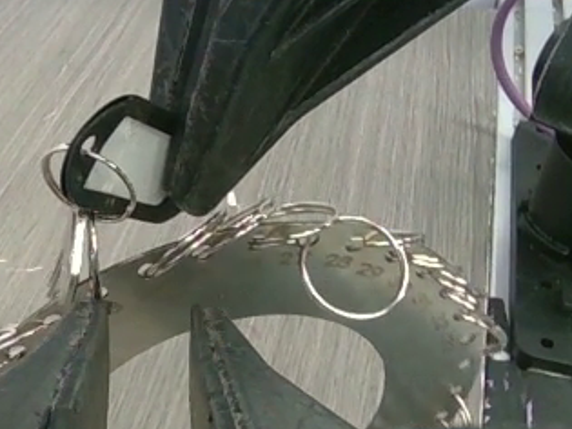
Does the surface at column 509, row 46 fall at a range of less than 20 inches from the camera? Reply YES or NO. NO
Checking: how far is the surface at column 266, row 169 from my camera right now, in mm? 500 millimetres
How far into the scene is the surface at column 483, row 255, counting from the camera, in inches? 18.2 inches
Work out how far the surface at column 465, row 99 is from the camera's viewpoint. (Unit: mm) 579 millimetres
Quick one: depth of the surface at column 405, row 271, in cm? 17.5 centimetres
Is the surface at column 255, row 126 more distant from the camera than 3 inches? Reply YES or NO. YES
